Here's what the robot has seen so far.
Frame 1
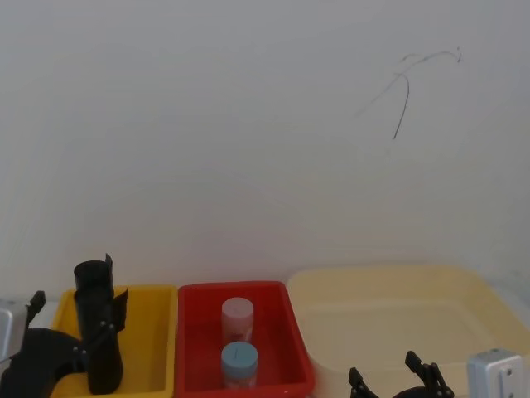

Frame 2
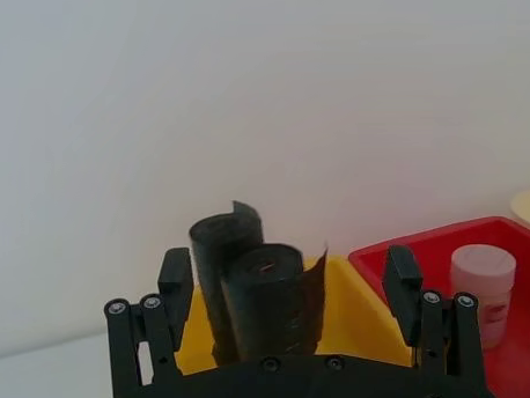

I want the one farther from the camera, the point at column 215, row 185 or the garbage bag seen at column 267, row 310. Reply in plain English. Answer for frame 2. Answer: The point at column 215, row 185 is more distant.
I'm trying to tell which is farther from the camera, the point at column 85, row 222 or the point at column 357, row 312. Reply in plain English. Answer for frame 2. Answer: The point at column 85, row 222 is further away.
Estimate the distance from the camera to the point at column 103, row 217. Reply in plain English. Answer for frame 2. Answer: 45.4 cm from the camera.
